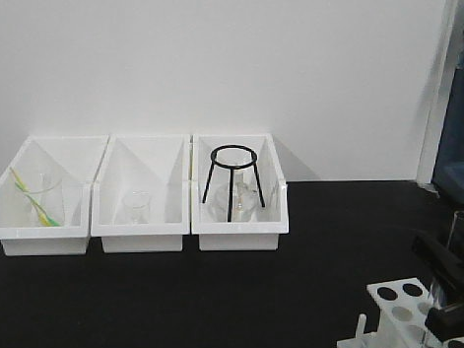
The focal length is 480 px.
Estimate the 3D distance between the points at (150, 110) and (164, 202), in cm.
17.8
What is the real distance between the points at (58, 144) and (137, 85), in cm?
19.5
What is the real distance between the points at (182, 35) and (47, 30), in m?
0.240
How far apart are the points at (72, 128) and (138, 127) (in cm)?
12.7
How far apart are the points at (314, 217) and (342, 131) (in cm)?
18.2
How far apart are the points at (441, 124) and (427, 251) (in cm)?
54.3
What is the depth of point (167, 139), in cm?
94.4
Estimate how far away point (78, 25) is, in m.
0.855
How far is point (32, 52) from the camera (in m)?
0.878
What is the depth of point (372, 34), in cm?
88.4
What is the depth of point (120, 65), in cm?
88.6
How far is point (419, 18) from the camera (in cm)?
87.7
